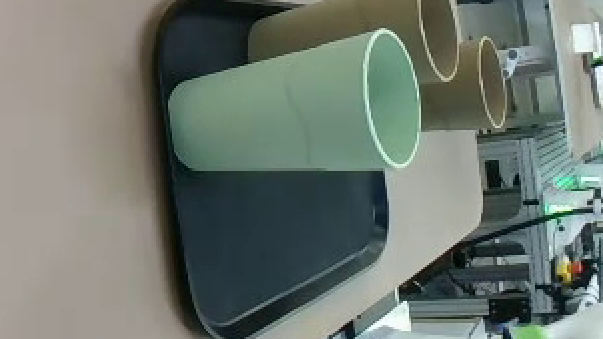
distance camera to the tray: 59 cm
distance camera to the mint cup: 44 cm
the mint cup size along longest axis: 17 cm
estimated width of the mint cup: 7 cm
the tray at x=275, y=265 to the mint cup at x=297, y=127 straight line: 20 cm
